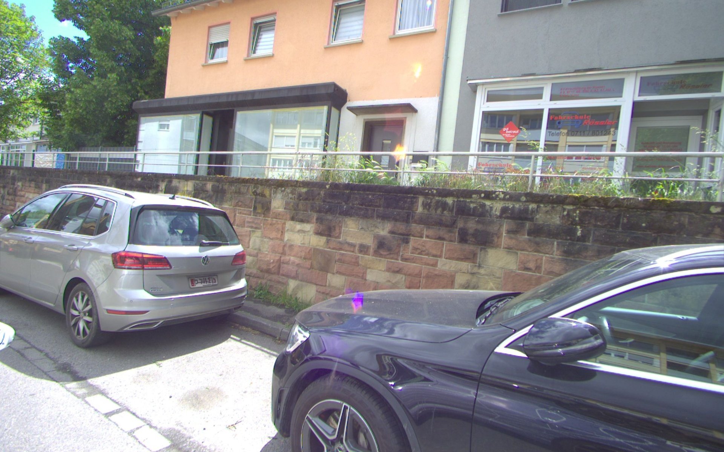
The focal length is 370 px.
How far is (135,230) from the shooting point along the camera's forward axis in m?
3.68

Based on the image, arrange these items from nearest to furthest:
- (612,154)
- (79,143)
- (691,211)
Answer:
(691,211), (612,154), (79,143)

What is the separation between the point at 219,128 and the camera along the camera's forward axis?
1230 cm

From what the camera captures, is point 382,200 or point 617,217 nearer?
point 617,217

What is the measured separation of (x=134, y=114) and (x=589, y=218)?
17.2 m

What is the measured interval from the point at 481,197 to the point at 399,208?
1023mm

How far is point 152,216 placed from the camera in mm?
3897

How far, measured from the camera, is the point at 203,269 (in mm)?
4012

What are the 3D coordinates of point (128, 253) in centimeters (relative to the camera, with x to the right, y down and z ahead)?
(-224, 16, 354)

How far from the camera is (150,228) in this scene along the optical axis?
12.2 feet

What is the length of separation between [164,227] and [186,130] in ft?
32.6

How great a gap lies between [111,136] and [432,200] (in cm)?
1601

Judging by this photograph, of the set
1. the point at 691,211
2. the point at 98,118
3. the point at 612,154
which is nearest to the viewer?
the point at 691,211

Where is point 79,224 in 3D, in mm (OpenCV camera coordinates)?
(-3002, -122, 3932)

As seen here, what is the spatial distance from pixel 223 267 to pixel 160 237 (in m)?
0.78

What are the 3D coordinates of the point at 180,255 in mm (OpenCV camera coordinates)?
(-1880, 188, 3811)

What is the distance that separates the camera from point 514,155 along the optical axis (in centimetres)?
417

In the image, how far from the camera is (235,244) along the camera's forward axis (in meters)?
4.55

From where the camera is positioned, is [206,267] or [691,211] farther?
[206,267]

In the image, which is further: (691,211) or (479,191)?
(479,191)

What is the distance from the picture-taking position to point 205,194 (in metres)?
6.71

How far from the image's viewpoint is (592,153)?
12.5 ft

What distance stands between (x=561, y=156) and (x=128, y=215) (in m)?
4.51
